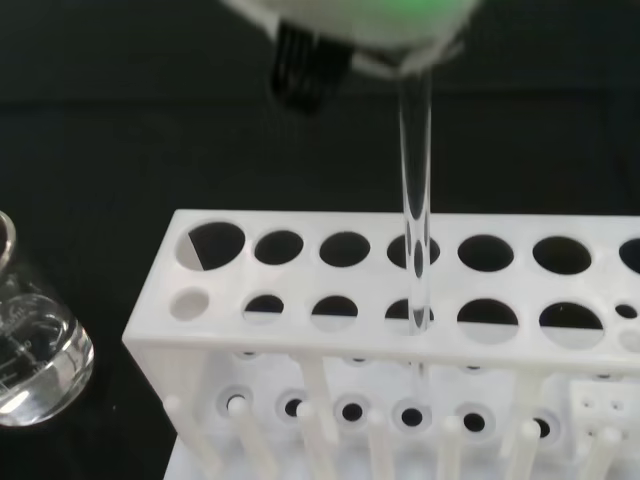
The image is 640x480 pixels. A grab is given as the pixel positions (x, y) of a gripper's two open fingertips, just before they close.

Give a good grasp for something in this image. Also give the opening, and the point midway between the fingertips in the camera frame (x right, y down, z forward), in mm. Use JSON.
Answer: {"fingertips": [[376, 264], [460, 262]], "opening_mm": 32, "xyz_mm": [37, 9, 235]}

